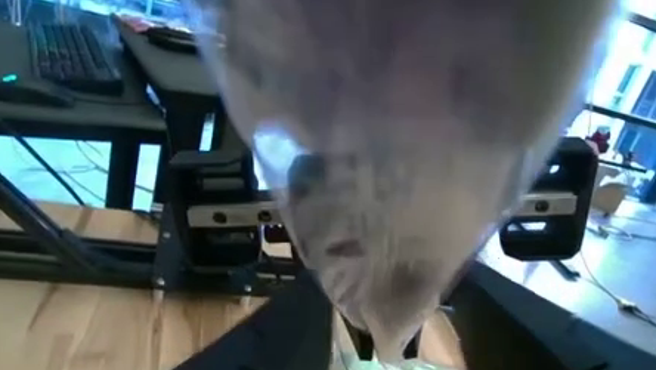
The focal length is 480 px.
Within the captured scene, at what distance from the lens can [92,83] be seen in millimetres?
967

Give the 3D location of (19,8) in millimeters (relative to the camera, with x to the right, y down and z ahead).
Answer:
(-1971, -1131, 3169)

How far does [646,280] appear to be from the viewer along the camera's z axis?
10.433ft

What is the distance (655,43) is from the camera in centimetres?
422.8

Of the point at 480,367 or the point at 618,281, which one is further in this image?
the point at 618,281

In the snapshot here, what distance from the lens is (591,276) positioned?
306.3 centimetres

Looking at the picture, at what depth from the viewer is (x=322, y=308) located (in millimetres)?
84

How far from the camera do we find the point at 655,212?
4.924 metres

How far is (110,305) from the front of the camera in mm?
562

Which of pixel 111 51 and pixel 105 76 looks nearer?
pixel 105 76

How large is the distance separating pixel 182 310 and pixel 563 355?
1.901ft

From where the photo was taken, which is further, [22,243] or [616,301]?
[616,301]

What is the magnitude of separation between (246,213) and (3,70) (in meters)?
0.917

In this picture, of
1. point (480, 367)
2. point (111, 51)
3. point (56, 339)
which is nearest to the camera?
point (480, 367)

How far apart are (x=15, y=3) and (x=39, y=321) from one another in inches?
133.65

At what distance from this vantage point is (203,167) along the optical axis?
0.799 feet

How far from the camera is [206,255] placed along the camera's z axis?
0.247 metres

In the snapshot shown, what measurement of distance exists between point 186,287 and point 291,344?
58.7 cm

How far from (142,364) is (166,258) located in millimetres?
159

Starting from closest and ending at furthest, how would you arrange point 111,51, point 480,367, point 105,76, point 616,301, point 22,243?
point 480,367, point 22,243, point 105,76, point 111,51, point 616,301

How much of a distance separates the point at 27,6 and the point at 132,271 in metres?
3.316

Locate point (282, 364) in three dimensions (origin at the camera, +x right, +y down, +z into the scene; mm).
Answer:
(-6, 23, 60)

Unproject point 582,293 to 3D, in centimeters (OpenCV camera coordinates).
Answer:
(156.6, 66.7, 282.6)
